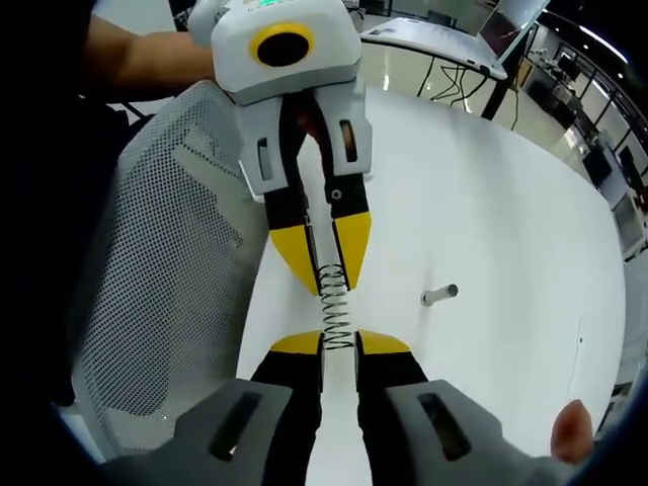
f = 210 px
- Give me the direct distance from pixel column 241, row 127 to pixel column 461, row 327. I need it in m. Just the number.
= 0.274
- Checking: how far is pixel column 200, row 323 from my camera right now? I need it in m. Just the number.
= 0.189
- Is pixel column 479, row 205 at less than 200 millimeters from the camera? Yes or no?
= no
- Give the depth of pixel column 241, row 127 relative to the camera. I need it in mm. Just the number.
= 108
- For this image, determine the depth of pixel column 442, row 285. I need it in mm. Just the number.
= 217
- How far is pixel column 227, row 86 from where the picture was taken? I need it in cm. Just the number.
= 7.9
